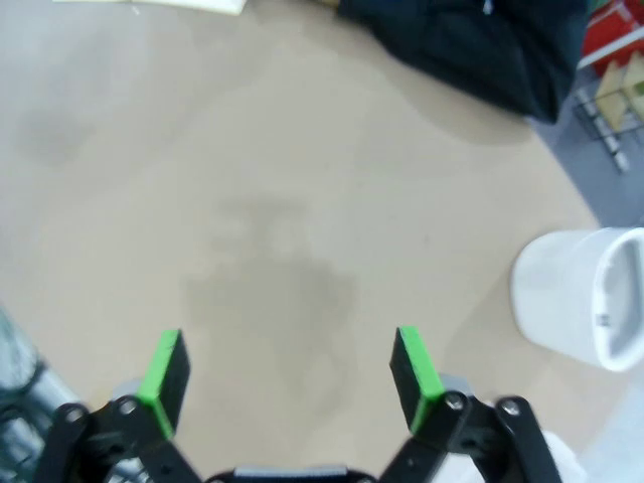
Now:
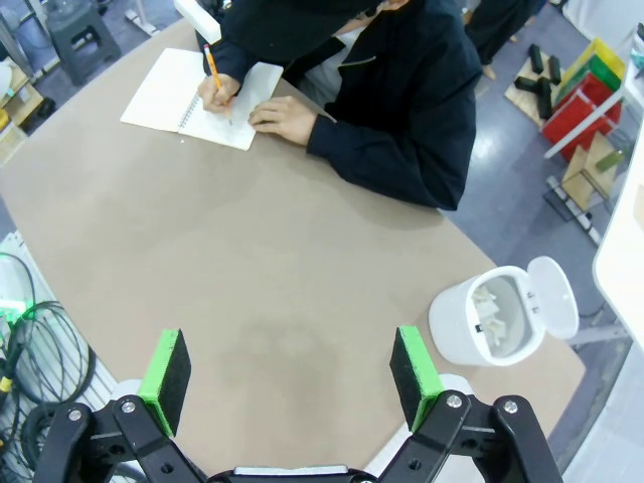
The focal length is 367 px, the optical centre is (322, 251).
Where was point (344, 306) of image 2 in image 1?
[400, 262]
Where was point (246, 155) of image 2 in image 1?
[238, 22]
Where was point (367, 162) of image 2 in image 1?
[441, 35]
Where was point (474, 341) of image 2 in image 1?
[598, 339]
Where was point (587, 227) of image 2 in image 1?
[618, 150]
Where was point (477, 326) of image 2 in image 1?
[604, 317]
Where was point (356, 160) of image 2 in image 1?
[423, 31]
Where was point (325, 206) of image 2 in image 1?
[369, 100]
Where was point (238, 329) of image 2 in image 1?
[233, 304]
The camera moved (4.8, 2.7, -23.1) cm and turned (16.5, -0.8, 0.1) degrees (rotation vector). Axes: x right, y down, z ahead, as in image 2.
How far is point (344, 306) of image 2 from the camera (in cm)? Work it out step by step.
Match in image 1: (400, 262)
Lens distortion: small
Without the rotation = (400, 262) rotated by (-16.5, 0.8, -0.1) degrees = (410, 372)
Shift in x = 410 - 344 = 66 px
Pixels from centre = 410 - 322 = 88 px
Depth = (focal length × move right - pixels from centre × move ahead) / shift = (367 × 4.8 - 88 × (-23.1)) / 66 = (1761.6 - (-2032.8)) / 66 = 3794.4 / 66 = 57.5 cm
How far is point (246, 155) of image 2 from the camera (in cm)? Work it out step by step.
Match in image 1: (238, 22)
Lens distortion: too large to triangulate
Depth by eye ≈ 62.5 cm
